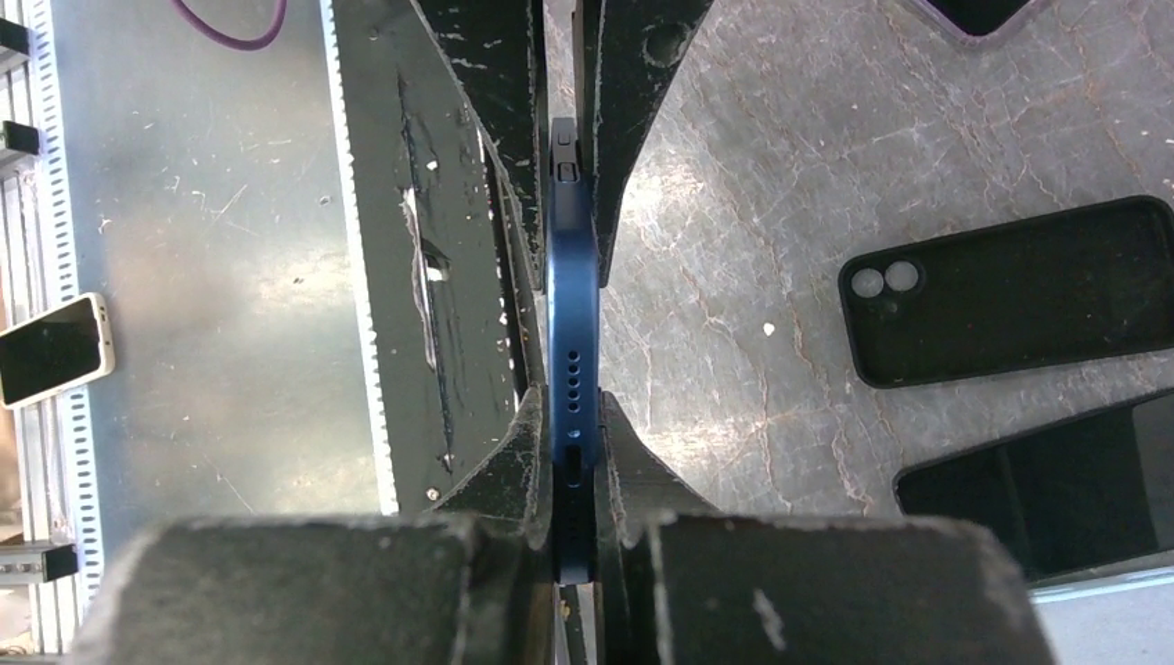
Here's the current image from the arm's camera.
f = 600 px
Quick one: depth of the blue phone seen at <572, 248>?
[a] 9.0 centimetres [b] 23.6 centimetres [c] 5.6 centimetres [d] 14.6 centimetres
a
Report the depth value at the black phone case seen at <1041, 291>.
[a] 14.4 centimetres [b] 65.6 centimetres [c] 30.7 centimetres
c
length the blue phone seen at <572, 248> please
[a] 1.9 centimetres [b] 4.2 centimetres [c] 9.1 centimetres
c
